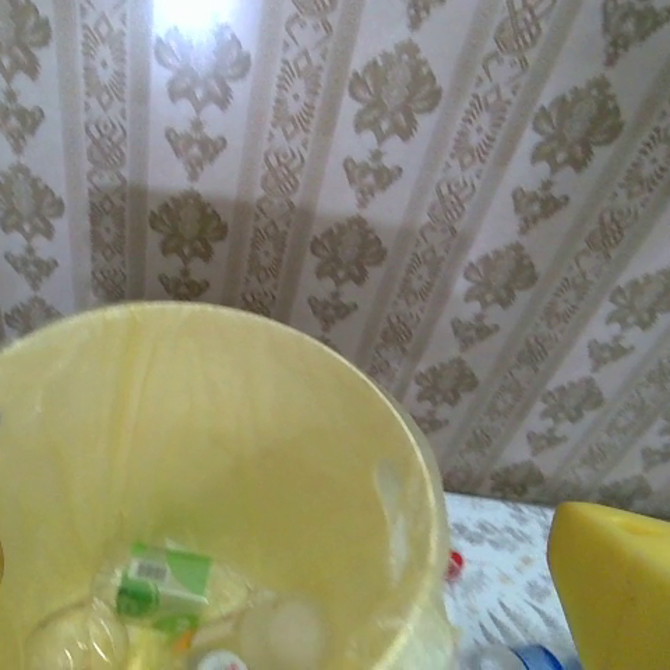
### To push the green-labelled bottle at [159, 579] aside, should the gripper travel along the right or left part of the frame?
Left.

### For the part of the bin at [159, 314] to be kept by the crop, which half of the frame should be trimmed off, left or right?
Right.

